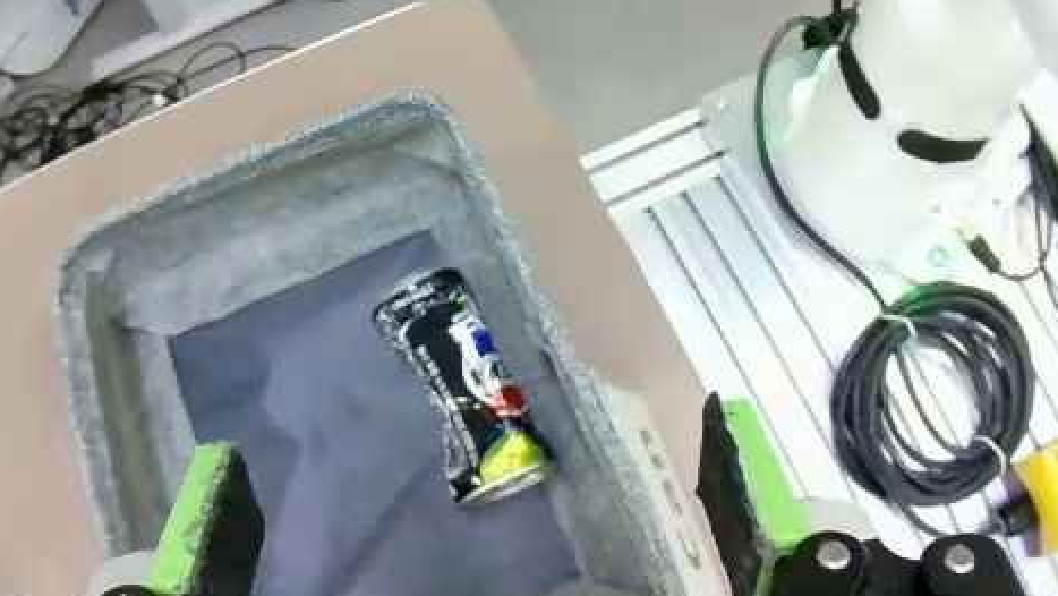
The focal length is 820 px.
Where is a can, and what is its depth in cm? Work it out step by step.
Position in the image: (463, 386)
Edges: (408, 283), (513, 493)
Size in the image = sqrt((513 - 408)^2 + (493 - 283)^2) = 235 px
Physical size: about 11.1 cm
Distance = focal length * physical size / size in the image = 820 * 11.1 / 235 = 38.7 cm
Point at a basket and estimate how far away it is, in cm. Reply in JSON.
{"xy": [272, 180], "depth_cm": 42.0}
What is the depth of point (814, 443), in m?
0.501
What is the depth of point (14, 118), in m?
1.711
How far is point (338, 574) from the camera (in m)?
0.380
